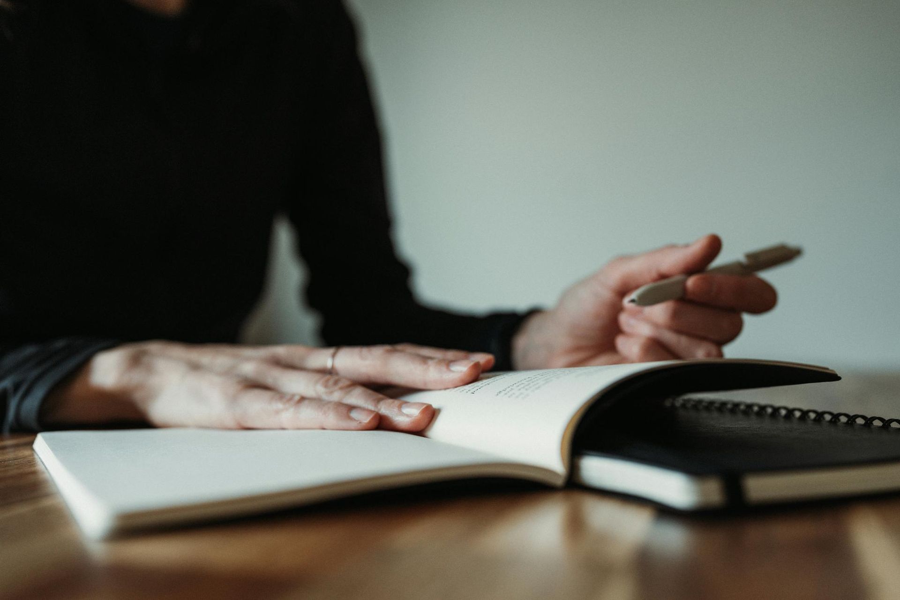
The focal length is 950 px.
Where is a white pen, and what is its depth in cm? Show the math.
Pixel: (727, 269)
Endpoints: (628, 301), (799, 249)
Size in pixels = sqrt((799 - 628)^2 + (301 - 249)^2) = 179 px
Real size: about 8.5 cm
Depth = focal length * real size / size in pixels = 950 * 8.5 / 179 = 45.1 cm
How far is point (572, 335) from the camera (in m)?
0.482
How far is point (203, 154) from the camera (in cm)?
59.6
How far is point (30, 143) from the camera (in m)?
0.520
